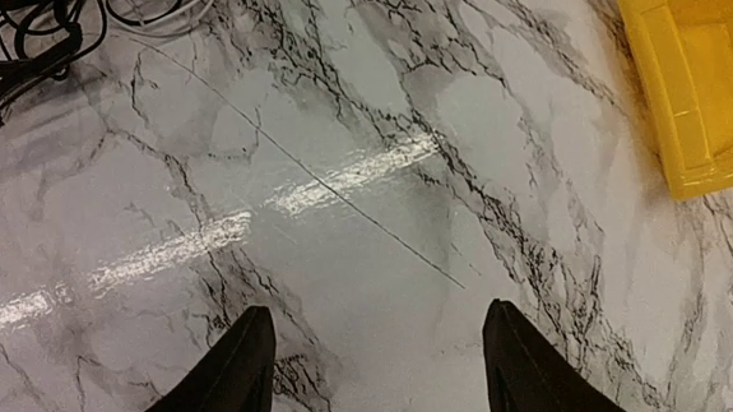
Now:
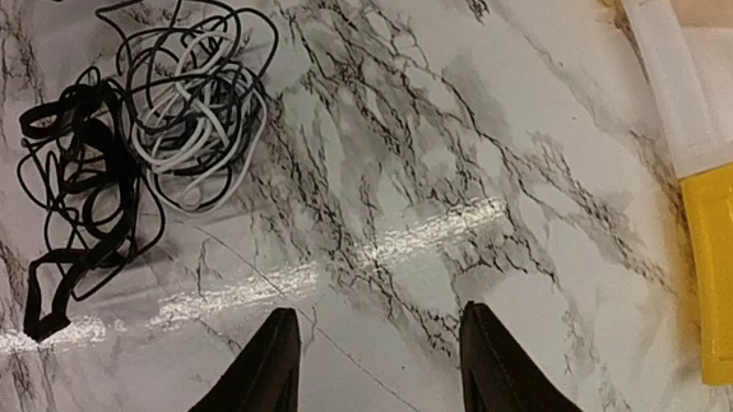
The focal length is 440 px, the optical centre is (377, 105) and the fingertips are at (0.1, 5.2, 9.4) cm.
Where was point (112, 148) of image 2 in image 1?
out of view
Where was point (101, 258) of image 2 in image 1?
[48, 66]
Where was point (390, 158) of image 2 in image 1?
out of view
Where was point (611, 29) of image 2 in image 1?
out of view
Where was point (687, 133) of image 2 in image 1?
out of view
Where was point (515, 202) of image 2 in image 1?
[456, 8]
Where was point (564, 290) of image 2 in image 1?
[515, 96]
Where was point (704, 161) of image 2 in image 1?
out of view
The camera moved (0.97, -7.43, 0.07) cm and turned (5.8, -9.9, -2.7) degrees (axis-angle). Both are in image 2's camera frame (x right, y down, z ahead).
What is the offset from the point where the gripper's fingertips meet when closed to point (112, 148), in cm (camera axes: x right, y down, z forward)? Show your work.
Match in image 1: out of view, so can't triangulate
Estimated depth ≈ 18.0 cm
Right of the camera ≈ -12.4 cm
Down from the camera ≈ 2.0 cm
Offset = (right, down, depth) − fingertips = (-12.4, 2.0, 18.0) − (0.1, 5.2, 9.4) = (-12.5, -3.2, 8.6) cm
If I closed now, would that point be between the fingertips? no
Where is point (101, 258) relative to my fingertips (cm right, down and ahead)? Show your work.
Match in image 1: (48, 66)
Lens distortion: too large to triangulate
Estimated depth ≈ 16.3 cm
Right of the camera ≈ -12.4 cm
Down from the camera ≈ 6.9 cm
Offset = (right, down, depth) − fingertips = (-12.4, 6.9, 16.3) − (0.1, 5.2, 9.4) = (-12.5, 1.7, 6.9) cm
If I closed now, would that point be between the fingertips? no
